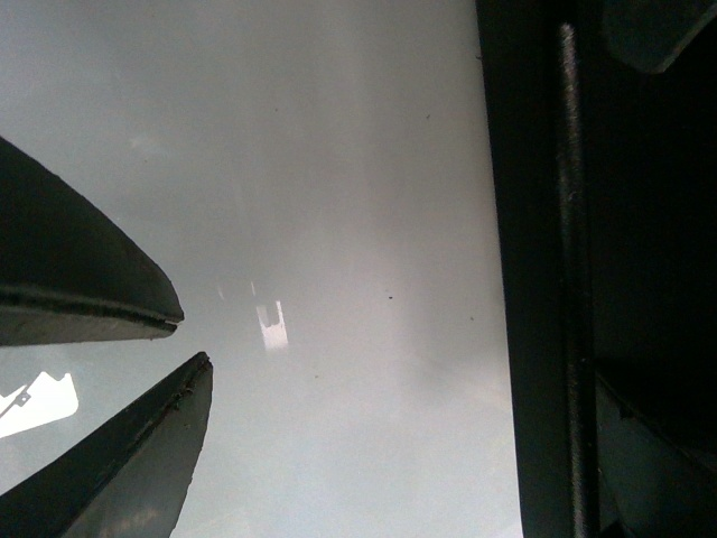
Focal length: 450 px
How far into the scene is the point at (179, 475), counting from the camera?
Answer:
0.086 m
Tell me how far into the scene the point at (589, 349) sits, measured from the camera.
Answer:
0.084 m
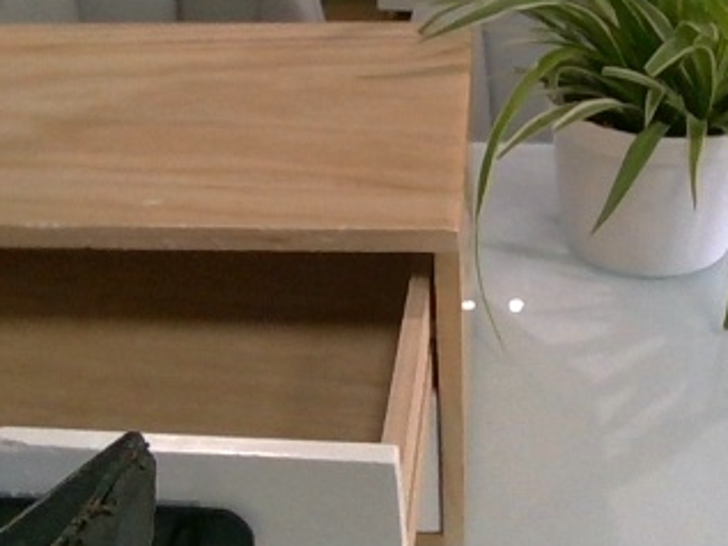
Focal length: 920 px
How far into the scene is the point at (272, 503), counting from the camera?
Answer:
0.318 m
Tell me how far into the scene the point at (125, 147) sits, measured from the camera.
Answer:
0.470 m
